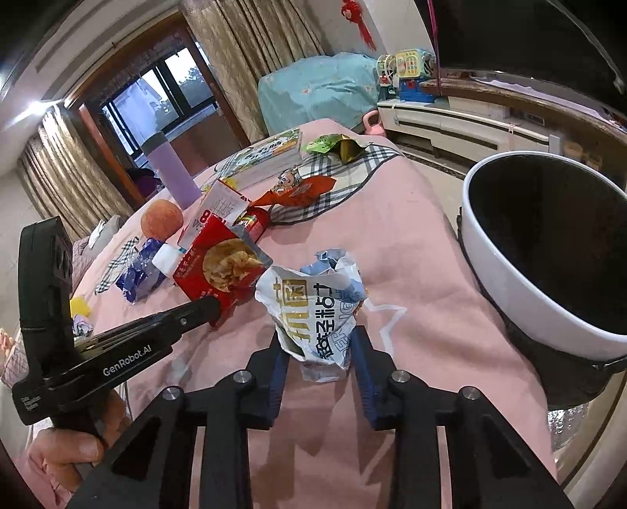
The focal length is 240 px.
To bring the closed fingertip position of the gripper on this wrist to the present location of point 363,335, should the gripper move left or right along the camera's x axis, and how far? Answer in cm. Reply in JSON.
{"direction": "right", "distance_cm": 2.0}

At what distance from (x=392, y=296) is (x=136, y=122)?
435.2cm

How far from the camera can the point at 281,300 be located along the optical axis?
11.1cm

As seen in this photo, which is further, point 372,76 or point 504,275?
point 372,76

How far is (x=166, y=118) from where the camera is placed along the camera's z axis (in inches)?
104.10

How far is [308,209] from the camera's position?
0.854 ft

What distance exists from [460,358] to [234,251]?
160 millimetres

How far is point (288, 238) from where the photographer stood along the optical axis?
0.777 feet

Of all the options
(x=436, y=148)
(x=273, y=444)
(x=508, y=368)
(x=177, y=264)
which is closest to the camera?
(x=508, y=368)

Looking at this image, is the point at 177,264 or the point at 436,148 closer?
the point at 177,264

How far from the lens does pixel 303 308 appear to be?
11.1 centimetres

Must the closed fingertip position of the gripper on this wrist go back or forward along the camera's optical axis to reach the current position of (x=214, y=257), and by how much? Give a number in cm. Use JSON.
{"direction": "forward", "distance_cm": 3.8}

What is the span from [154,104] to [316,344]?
4281mm

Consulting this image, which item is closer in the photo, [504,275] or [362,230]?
[504,275]

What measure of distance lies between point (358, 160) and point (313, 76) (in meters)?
1.704

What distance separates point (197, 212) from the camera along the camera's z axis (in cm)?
22.8

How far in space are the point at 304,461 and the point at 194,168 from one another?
4.078 metres

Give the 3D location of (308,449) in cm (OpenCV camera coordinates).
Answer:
(-0.5, 9.4, 10.1)

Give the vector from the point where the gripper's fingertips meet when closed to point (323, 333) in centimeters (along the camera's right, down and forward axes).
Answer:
(0.1, -0.7, -2.0)

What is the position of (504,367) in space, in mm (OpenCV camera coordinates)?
(93, 49, 86)

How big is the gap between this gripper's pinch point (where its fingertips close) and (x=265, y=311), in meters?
0.067

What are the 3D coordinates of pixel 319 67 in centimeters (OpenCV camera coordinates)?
(0.5, -154.6, 137.4)

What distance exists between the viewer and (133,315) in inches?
10.44

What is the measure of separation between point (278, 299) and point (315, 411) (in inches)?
2.57

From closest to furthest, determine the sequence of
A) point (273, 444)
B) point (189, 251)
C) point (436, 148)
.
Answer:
point (273, 444) < point (189, 251) < point (436, 148)

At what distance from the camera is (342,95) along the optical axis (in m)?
1.276

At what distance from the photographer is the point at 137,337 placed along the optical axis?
94 millimetres
